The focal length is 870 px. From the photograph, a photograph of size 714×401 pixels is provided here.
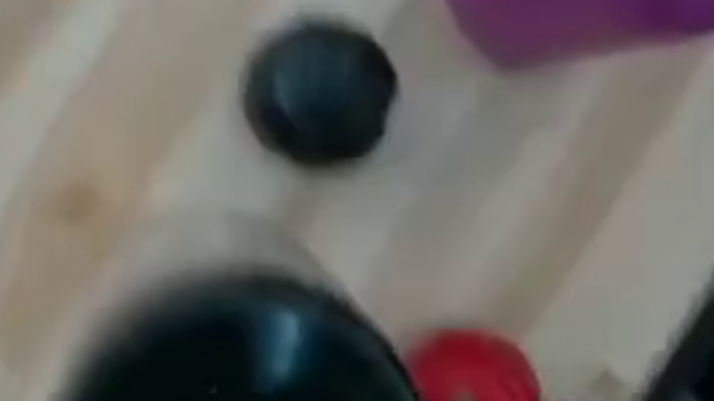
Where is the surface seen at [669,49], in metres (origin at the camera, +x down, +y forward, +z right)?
(-0.064, 0.379, 0.134)

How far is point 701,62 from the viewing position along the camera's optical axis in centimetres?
38.3

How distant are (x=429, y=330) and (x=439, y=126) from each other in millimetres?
85

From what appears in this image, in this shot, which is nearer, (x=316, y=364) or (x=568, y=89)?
(x=316, y=364)

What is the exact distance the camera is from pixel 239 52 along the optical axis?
1.115ft

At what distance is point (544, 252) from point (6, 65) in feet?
0.74

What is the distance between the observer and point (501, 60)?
1.164 feet

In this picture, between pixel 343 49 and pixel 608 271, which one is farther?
pixel 608 271

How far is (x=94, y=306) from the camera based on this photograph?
13.16 inches

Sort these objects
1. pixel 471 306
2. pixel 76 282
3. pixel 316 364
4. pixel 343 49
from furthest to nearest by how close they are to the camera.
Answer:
pixel 471 306 → pixel 76 282 → pixel 343 49 → pixel 316 364

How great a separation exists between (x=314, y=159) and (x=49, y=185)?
104 millimetres

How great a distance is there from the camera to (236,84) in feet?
1.12

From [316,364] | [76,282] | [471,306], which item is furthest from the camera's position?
[471,306]

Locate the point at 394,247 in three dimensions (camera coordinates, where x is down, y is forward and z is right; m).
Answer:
(0.020, 0.358, 0.015)

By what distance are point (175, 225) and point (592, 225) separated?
0.18 meters

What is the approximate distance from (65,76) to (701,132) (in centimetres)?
26.7

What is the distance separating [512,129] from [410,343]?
0.10 m

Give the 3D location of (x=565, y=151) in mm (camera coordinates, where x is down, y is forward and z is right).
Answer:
(-20, 372, 89)

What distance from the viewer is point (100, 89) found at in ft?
1.08

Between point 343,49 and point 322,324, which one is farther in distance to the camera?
point 343,49

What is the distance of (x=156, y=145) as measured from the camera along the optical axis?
335 millimetres

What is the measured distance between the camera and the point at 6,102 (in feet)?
1.06

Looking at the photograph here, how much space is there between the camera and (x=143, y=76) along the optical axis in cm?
33.3
